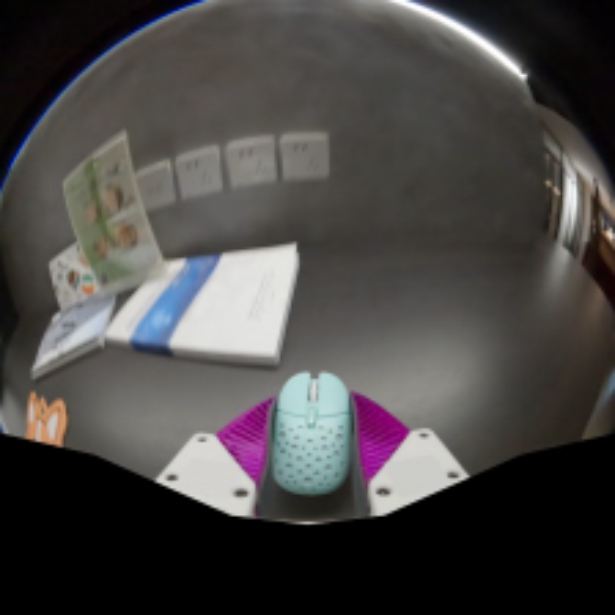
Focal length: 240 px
the surface at <245, 166> camera depth = 0.382 m
depth order the surface at <454, 193> vs the surface at <437, 127> - farther = The surface at <454, 193>
more distant: the surface at <399, 355> or the surface at <413, 402> = The surface at <399, 355>
the surface at <157, 366> depth from viewpoint = 0.265 m
the surface at <388, 210> depth from viewpoint = 0.477 m
